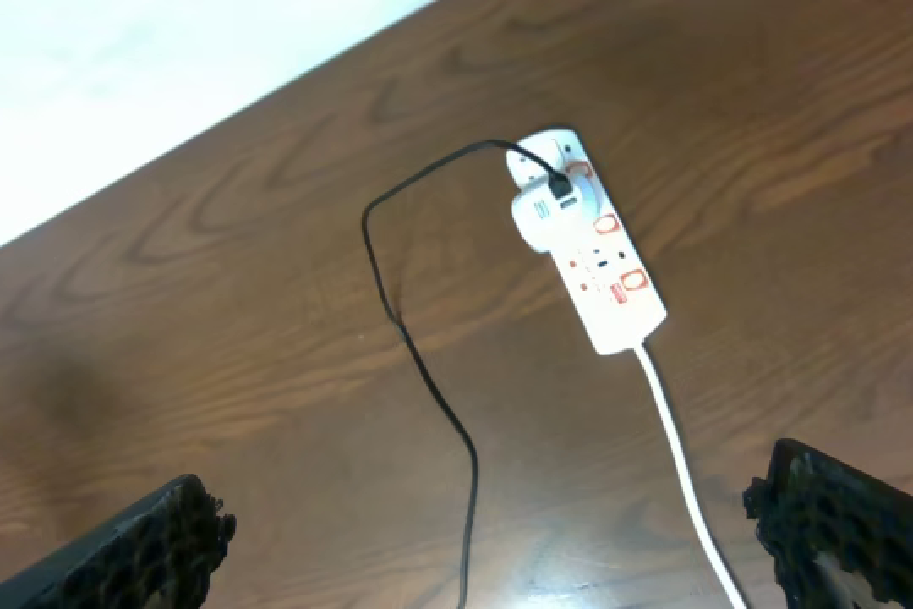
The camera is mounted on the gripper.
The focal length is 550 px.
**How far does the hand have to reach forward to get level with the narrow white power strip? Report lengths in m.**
About 0.36 m.

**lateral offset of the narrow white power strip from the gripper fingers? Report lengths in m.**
Right by 0.08 m.

